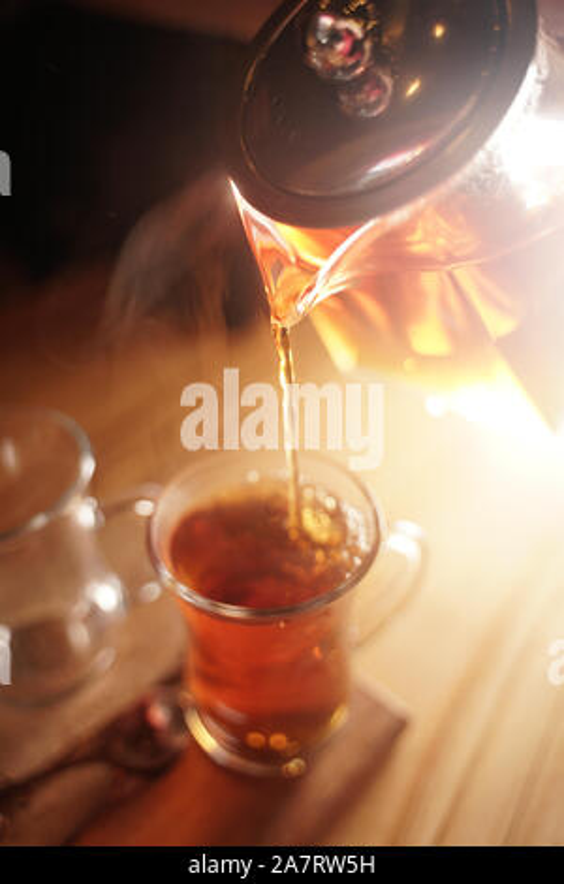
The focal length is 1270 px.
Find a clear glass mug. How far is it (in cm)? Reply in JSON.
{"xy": [277, 647], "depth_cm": 43.2}
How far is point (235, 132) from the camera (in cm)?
37.9
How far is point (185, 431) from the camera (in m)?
0.588
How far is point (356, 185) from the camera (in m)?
0.355
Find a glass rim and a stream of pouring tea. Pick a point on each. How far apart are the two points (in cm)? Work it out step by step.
Glass rim: pixel (279, 610), depth ≈ 40.9 cm
Stream of pouring tea: pixel (288, 422), depth ≈ 42.3 cm
Difference in the image plane ≈ 6.1 cm
Depth difference = 42.3 - 40.9 = 1.4 cm
Straight-line distance = sqrt(difference in the image plane^2 + depth difference^2) = sqrt(6.1^2 + 1.4^2) = 6.3 cm
